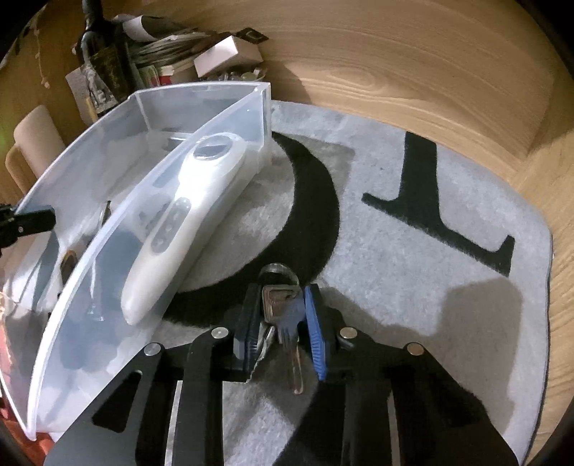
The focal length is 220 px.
**Compute the norm of the vector from the spot at pixel (x=329, y=337) to the wooden wall at (x=395, y=72). Round it. Spell it out.**
thirty-one centimetres

**Estimate the camera's range to the bin at (x=151, y=201). Round it. Spell it out.**
twelve centimetres

**Compare the depth of the mat at (x=413, y=287) and the wooden wall at (x=395, y=72); which is closer to the camera?**
the mat

**distance the bin at (x=151, y=201) and the mat at (x=413, y=287)
Round it. Spell it out.**
eighteen centimetres

**Depth estimate for the spot at pixel (x=330, y=82), please. Round it. Spell it out.**
twenty-five centimetres

